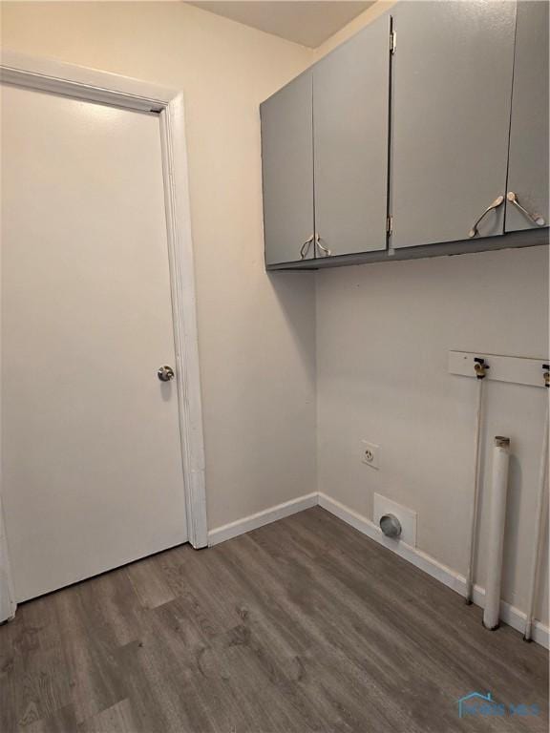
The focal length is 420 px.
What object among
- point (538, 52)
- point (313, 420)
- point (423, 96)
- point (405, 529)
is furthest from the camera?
point (313, 420)

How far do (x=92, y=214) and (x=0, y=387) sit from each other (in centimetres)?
75

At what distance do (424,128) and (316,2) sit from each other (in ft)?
3.08

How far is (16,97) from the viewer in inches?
59.3

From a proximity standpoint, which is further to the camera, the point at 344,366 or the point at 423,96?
the point at 344,366

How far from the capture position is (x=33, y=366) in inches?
64.8

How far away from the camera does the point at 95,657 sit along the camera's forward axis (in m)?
1.49

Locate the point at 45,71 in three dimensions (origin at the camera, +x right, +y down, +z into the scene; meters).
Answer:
(-0.81, -1.04, 1.49)

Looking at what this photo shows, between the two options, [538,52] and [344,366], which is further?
[344,366]

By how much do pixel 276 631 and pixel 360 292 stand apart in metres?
1.47

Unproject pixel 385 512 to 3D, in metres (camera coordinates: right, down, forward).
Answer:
(0.53, 0.70, 2.04)

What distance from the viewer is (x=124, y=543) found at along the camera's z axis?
195cm

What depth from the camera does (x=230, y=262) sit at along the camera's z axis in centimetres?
201

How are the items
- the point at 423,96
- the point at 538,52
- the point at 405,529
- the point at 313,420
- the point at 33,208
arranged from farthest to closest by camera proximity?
the point at 313,420
the point at 405,529
the point at 33,208
the point at 423,96
the point at 538,52

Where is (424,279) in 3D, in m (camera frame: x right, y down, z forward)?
(0.61, -0.35, 1.72)

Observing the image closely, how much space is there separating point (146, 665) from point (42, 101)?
2.03 m

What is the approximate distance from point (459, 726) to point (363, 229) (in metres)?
1.58

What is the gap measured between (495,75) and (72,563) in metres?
2.29

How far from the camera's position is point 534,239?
1141 mm

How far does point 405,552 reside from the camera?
6.41 feet

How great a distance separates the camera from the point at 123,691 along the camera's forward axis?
1.36m

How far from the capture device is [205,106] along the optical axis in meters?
1.85

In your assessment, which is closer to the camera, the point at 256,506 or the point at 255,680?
the point at 255,680
